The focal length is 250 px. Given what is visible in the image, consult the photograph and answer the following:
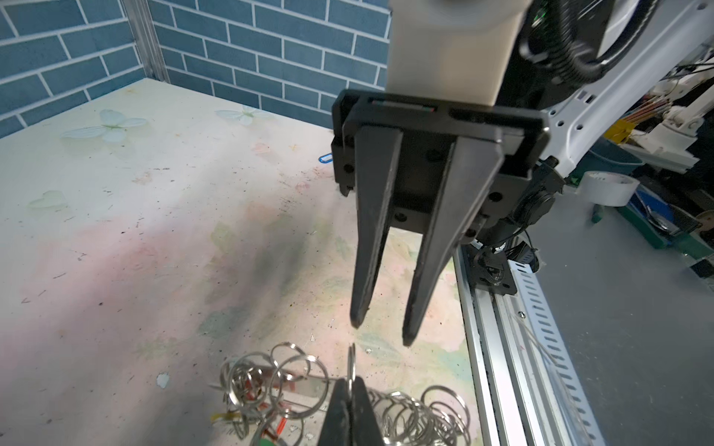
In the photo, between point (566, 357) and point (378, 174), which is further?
point (566, 357)

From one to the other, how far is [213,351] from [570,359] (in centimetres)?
42.5

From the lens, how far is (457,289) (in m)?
0.36

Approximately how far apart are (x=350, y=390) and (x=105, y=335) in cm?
28.1

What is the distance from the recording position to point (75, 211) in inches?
12.56

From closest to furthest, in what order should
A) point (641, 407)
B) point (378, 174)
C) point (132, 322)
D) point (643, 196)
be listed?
point (378, 174)
point (132, 322)
point (641, 407)
point (643, 196)

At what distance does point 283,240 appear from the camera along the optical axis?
35.1 cm

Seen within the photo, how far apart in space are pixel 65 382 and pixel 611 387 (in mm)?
575

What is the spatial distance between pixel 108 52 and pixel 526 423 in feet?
2.98

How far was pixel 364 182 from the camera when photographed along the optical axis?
10.2 cm

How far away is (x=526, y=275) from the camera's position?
1.310 ft

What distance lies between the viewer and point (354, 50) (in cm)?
52.9

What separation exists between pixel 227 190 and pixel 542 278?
520mm

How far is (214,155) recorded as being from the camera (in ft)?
1.45

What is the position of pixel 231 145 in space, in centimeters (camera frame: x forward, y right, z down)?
(47.0, -21.8, -17.2)

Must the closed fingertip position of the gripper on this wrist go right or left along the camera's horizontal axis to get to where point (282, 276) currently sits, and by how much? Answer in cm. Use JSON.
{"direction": "left", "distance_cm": 8.1}

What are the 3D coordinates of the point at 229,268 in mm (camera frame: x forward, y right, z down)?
(308, -145, 29)

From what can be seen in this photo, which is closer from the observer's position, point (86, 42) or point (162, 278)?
point (162, 278)

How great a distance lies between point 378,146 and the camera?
10.2 cm

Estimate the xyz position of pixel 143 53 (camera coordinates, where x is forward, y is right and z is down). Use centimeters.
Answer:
(57.6, -46.6, -41.1)

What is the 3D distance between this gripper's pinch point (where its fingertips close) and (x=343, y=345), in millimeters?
189

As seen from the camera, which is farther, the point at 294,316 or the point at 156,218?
the point at 156,218

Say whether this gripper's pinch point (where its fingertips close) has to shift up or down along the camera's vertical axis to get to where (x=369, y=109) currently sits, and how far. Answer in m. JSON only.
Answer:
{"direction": "up", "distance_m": 0.107}

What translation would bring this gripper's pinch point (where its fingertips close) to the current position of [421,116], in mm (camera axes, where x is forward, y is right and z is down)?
(12, 32, -101)

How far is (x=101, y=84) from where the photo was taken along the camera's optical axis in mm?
517

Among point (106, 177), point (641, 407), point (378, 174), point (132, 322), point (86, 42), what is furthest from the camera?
point (86, 42)

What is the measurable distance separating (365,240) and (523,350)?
1.077 feet
